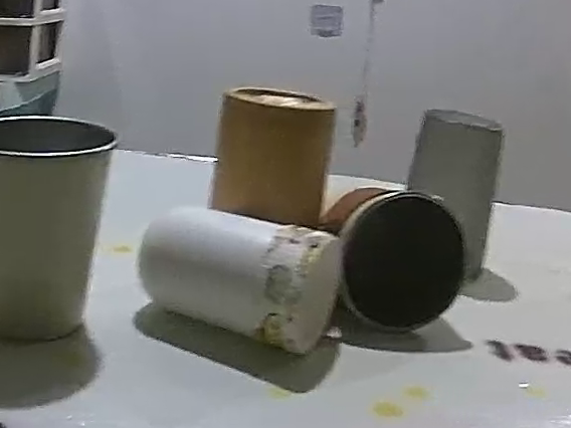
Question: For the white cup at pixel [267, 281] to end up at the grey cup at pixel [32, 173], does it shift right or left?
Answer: left

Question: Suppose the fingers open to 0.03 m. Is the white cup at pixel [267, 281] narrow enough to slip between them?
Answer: no

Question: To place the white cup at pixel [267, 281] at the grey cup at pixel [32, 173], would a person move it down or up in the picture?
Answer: up

